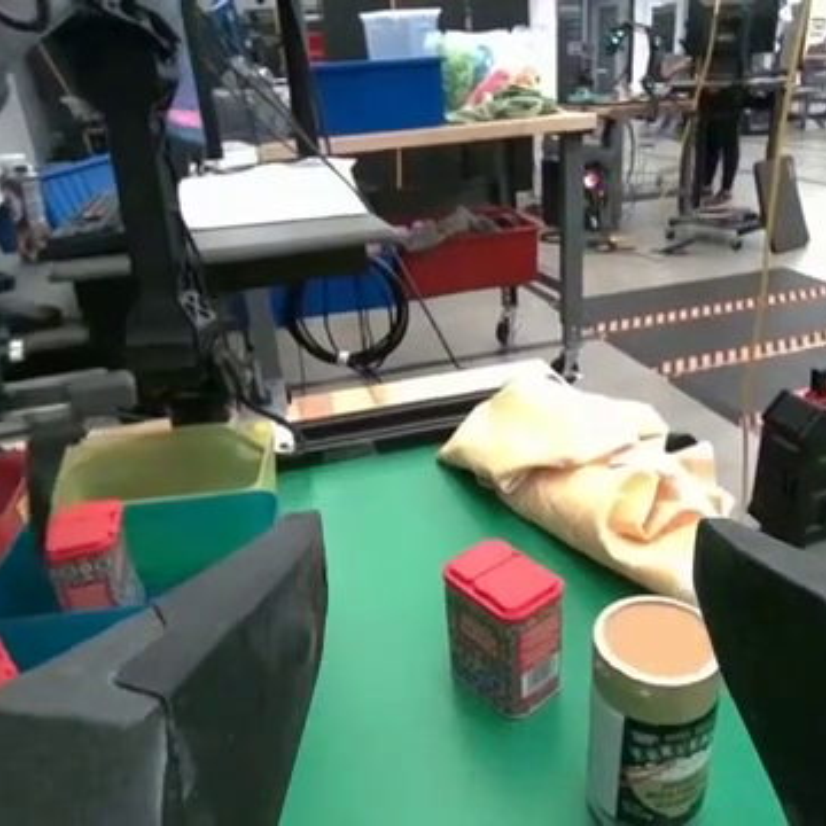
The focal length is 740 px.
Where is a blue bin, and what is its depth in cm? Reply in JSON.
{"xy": [379, 95], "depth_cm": 223.8}
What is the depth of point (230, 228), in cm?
106.4
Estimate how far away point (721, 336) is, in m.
3.301
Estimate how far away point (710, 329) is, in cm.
339.8
